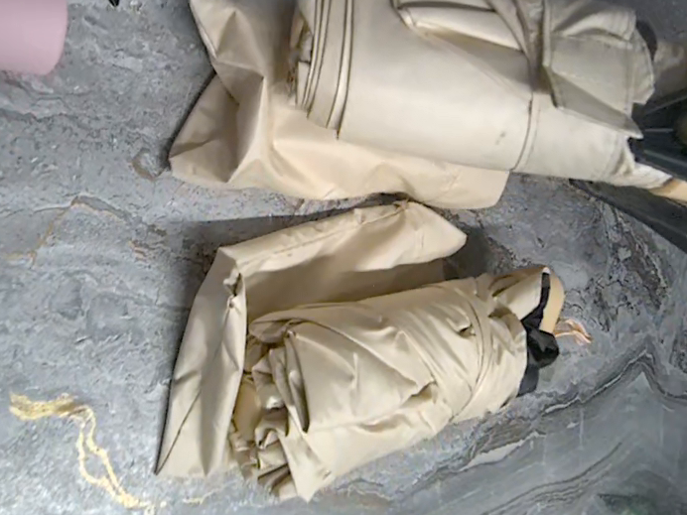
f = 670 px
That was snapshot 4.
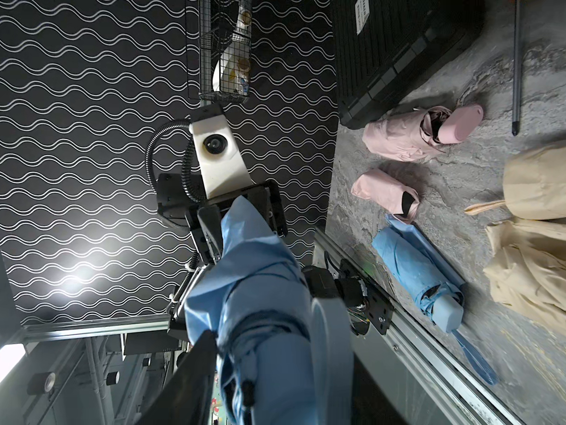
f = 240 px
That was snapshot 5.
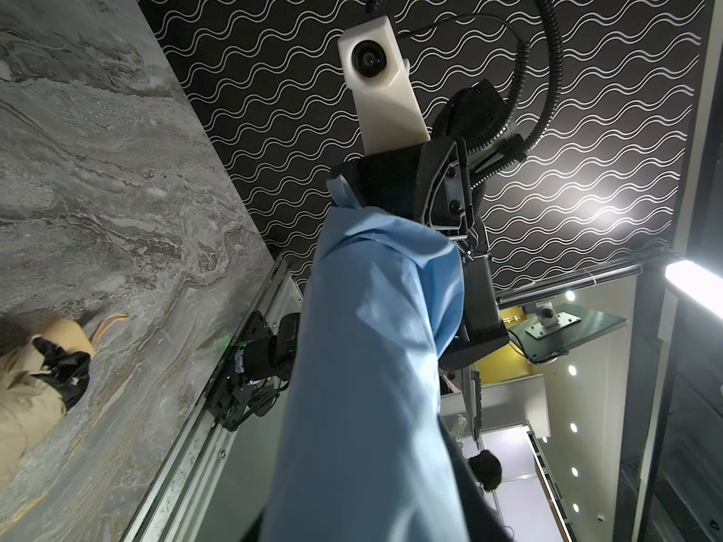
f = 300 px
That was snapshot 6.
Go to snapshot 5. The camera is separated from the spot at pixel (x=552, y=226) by 26.2 cm.
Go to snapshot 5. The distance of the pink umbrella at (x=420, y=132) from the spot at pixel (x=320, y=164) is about 45.6 cm.
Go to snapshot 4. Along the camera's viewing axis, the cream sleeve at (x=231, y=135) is 24.6 cm out.
